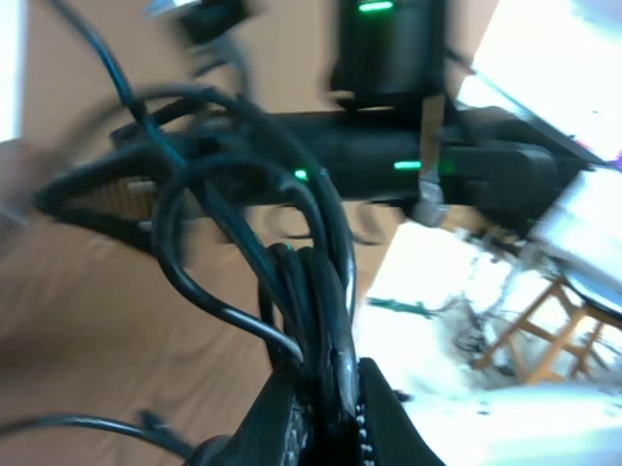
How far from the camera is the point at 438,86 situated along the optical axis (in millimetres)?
225

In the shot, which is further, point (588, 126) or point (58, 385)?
point (588, 126)

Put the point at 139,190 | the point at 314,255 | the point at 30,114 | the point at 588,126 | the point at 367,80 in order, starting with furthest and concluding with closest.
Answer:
1. the point at 588,126
2. the point at 30,114
3. the point at 367,80
4. the point at 139,190
5. the point at 314,255

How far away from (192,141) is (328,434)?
0.541 ft

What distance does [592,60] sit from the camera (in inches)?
115.95

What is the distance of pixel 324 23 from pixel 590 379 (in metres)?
0.676

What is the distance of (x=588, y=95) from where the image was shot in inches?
119.00

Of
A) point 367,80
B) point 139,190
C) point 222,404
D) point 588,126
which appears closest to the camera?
point 139,190

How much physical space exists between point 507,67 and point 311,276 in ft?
11.627

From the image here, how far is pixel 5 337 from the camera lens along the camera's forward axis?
49.3 cm

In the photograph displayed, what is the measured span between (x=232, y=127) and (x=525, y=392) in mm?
299

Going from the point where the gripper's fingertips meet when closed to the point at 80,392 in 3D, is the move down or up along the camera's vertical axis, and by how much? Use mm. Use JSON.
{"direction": "down", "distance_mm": 140}

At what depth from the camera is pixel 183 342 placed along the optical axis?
0.576m

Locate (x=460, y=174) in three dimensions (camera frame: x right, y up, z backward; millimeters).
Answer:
(81, 32, -223)

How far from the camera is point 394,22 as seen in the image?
213mm

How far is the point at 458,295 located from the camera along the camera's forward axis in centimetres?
291.7

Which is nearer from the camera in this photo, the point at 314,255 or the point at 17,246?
the point at 314,255

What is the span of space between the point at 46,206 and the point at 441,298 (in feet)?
9.238

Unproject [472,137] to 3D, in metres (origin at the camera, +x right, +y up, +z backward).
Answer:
(0.087, 0.051, -0.223)

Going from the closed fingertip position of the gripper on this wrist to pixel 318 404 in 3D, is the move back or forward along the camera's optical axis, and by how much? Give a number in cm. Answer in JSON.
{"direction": "back", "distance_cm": 2.2}

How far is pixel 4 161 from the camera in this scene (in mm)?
805

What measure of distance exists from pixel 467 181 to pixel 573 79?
353.6cm

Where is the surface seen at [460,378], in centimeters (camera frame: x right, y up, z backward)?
(77.4, -75.4, -213.2)

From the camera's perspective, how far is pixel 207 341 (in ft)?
1.947

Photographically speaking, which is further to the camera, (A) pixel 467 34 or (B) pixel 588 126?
(B) pixel 588 126

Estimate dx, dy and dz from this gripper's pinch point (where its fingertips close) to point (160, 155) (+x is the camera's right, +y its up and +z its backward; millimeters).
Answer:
(-70, 68, -94)

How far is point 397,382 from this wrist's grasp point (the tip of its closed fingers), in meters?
2.017
